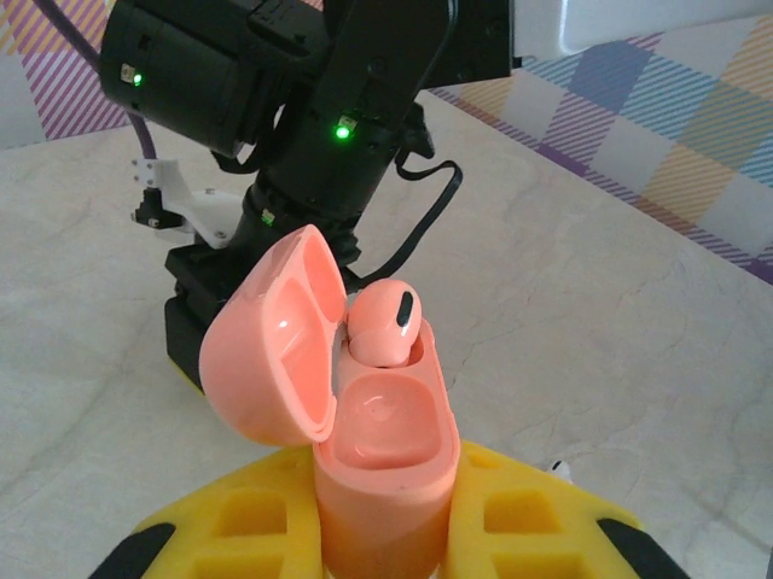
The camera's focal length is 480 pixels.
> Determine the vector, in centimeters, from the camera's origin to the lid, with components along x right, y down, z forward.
(-1.3, 0.6, 5.6)
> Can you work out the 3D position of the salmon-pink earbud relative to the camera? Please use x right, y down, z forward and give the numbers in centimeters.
(0.1, 0.4, 9.2)
